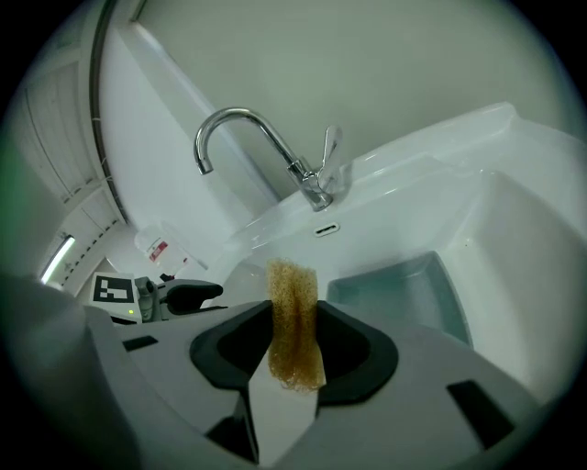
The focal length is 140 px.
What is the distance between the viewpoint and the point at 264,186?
1.718 ft

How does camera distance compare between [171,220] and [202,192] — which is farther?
[171,220]

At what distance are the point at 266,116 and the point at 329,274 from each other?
0.500m

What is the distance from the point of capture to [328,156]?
18.6cm

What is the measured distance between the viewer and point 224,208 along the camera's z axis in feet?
1.617

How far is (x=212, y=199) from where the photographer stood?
48.4cm

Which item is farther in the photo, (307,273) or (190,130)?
(190,130)

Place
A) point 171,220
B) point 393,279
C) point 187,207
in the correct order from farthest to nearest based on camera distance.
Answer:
point 171,220
point 187,207
point 393,279

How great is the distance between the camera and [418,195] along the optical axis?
159mm

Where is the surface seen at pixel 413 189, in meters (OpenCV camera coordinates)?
(0.174, -0.065, 0.160)

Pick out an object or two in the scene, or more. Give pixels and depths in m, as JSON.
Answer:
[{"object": "yellow-brown sponge", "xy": [293, 317], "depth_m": 0.094}]

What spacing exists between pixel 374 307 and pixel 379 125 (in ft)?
1.418

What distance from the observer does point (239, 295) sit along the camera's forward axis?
1.183ft

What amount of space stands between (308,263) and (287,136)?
0.388 meters

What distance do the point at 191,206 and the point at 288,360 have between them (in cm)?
73.8

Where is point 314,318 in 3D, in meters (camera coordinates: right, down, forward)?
(0.015, 0.063, 0.093)

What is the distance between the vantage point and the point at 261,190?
51.5 cm

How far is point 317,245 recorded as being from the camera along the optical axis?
0.285 metres
